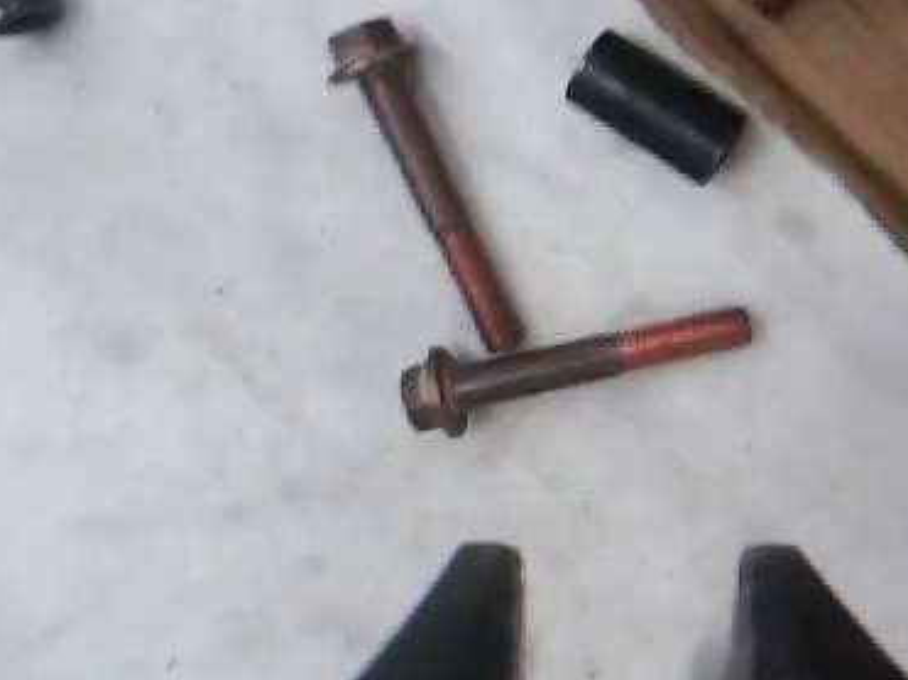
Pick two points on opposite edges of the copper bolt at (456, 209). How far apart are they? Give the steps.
Real span ≈ 6.8 cm
Opposite edges: (351, 28), (518, 316)
Apparent span = √((518 − 351)² + (316 − 28)²) = 333 px
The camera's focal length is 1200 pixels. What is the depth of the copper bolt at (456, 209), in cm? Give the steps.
Depth = focal length × real span / apparent span = 1200 × 6.8 / 333 = 24.5 cm
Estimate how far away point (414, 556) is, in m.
0.271
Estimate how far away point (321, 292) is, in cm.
26.5
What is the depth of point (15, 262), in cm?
27.3
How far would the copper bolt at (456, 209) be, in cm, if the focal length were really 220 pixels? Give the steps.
Depth = focal length × real span / apparent span = 220 × 6.8 / 333 = 4.5 cm
